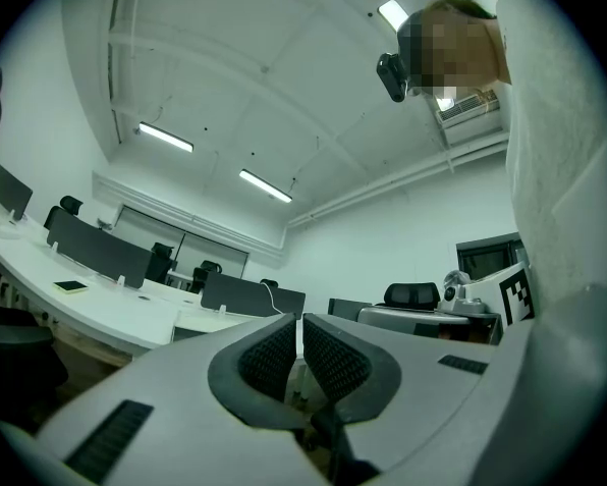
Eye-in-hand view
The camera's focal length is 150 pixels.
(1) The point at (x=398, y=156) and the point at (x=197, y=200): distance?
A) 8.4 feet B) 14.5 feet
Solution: B
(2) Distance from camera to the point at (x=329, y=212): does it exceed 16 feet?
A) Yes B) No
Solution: B
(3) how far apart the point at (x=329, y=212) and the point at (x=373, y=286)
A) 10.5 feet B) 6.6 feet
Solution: B
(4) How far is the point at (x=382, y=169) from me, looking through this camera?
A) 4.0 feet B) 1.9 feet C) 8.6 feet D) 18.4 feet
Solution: C
